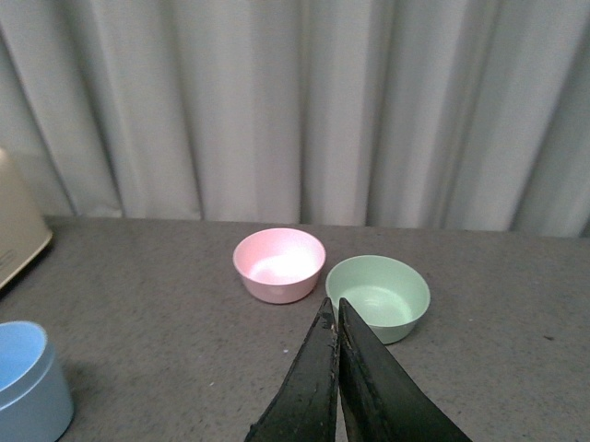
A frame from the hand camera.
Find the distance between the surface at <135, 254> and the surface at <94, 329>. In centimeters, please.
15
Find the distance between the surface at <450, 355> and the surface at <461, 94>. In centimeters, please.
36
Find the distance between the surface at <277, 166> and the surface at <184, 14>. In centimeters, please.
24
